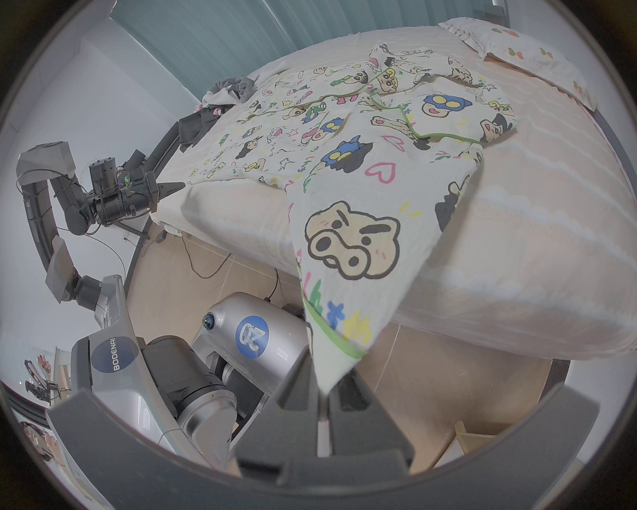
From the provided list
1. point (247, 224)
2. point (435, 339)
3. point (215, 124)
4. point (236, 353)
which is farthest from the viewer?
point (215, 124)

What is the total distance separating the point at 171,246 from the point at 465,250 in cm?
184.4

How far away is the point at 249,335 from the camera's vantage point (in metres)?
0.349

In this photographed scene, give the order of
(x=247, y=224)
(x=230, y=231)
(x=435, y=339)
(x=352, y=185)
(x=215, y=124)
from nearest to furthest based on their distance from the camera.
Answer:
(x=352, y=185)
(x=247, y=224)
(x=230, y=231)
(x=435, y=339)
(x=215, y=124)

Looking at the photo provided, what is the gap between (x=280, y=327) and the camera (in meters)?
0.350

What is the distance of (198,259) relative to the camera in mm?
987

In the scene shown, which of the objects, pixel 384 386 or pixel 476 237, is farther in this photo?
pixel 384 386

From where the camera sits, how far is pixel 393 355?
1.411 feet

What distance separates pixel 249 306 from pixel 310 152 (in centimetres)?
36.1

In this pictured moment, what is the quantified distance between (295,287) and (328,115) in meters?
0.551

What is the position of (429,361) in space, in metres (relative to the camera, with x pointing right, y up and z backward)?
(0.314, -0.298, -0.384)

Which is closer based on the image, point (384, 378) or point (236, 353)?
point (236, 353)

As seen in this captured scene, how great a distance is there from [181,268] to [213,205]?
1147 millimetres

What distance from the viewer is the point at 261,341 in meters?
0.334

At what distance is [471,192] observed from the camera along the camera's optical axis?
111mm

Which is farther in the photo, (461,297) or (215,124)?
(215,124)

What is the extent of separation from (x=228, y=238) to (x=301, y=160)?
192 millimetres

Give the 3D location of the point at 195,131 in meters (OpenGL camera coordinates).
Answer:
(-0.551, 0.555, -0.563)

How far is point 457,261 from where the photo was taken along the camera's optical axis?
0.365 ft

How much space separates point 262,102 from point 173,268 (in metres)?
1.379

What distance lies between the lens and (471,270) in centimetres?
10.5

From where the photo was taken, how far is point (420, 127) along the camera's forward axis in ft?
0.434

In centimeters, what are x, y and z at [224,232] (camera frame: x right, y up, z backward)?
(-17.0, 4.0, -28.5)
